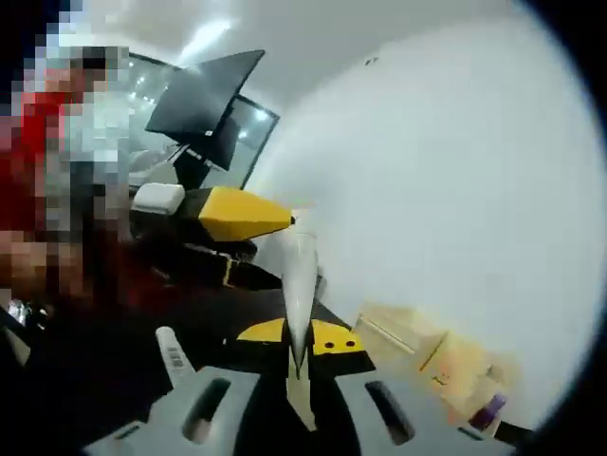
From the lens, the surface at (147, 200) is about 9.7 cm away.
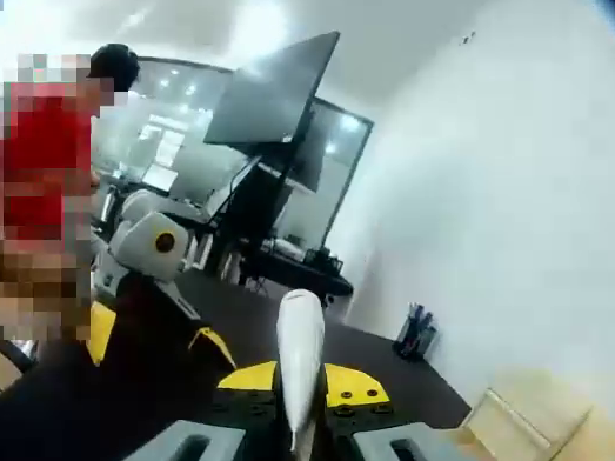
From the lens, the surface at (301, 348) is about 10.6 cm away.
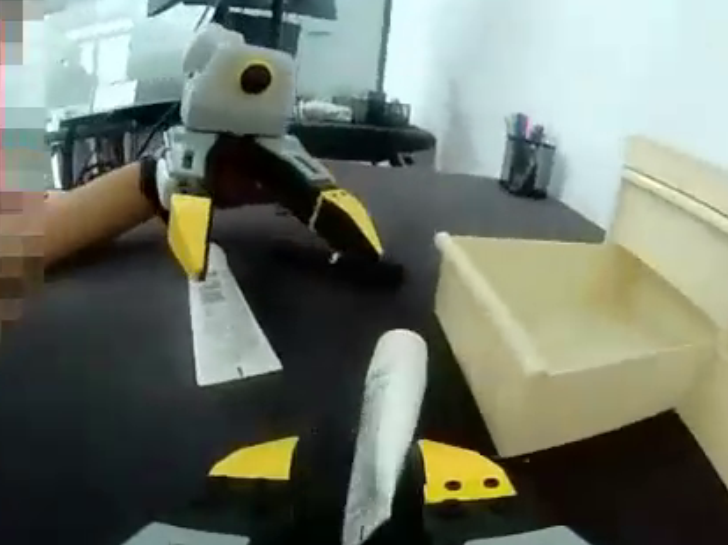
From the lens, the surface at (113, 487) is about 10.7 cm away.
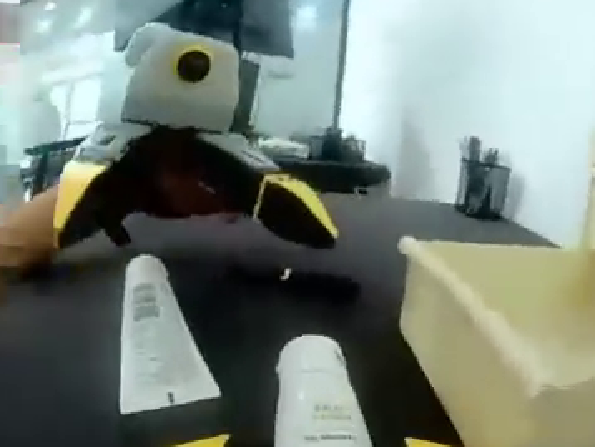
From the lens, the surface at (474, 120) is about 70.4 cm away.
